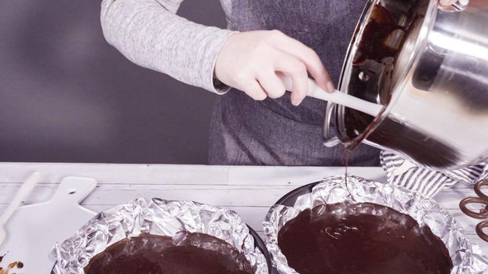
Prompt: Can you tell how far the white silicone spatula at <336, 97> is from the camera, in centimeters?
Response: The depth is 102 centimeters.

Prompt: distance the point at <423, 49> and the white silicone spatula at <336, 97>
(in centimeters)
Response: It comes to 17 centimeters.

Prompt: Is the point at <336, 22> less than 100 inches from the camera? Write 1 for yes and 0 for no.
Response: 1

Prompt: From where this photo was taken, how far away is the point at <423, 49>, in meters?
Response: It's roughly 0.87 meters from the lens.

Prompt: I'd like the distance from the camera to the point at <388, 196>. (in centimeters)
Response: 121 centimeters from the camera.

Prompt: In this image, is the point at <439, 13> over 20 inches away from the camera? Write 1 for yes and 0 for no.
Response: 1

